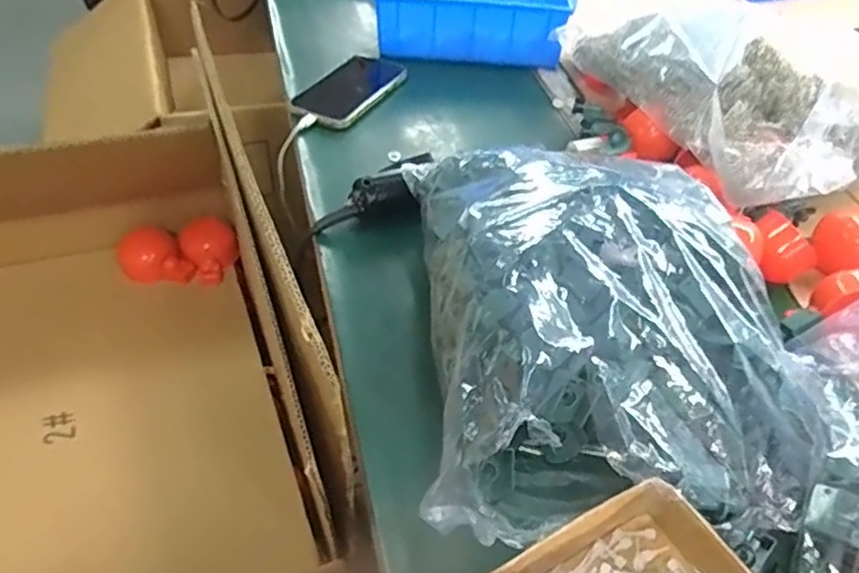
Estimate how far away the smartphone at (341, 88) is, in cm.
74.1
